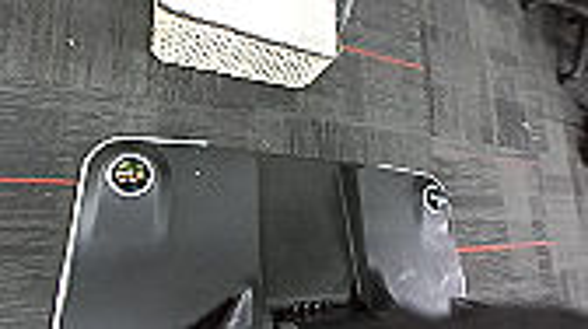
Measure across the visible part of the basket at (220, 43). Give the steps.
Real span ≈ 40.2 cm
Endpoints: (152, 43), (337, 43)
Apparent span = 337 − 152 = 185 px
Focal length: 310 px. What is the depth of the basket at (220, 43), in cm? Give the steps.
Distance from the camera = focal length × real span / apparent span = 310 × 40.2 / 185 = 67.4 cm
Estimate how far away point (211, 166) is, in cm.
45.0
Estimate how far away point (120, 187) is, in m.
0.39
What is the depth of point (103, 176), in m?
0.38
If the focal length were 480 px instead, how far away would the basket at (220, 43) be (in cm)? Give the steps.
Distance from the camera = focal length × real span / apparent span = 480 × 40.2 / 185 = 104.3 cm
